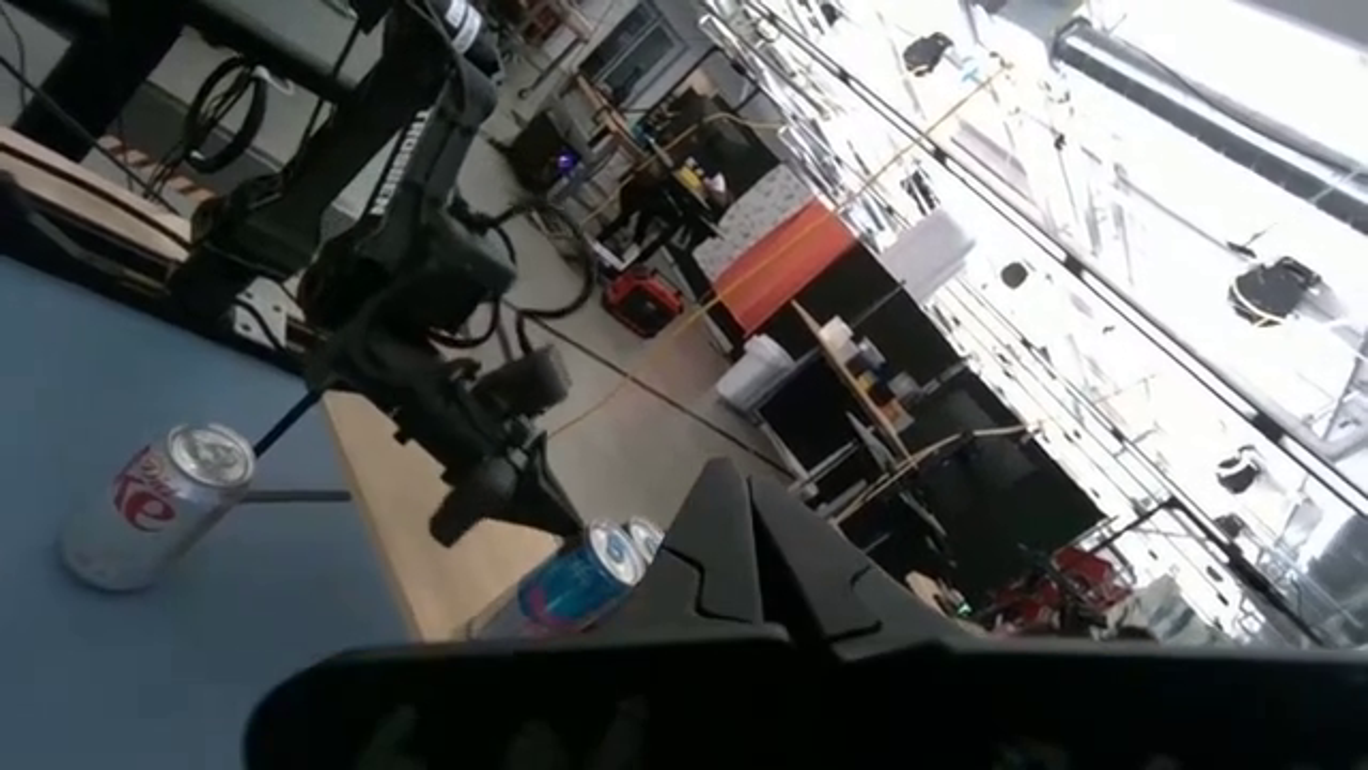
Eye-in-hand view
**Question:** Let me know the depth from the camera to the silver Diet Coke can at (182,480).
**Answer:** 0.429 m

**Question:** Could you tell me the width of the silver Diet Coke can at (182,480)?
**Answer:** 0.062 m

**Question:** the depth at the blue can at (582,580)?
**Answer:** 0.456 m

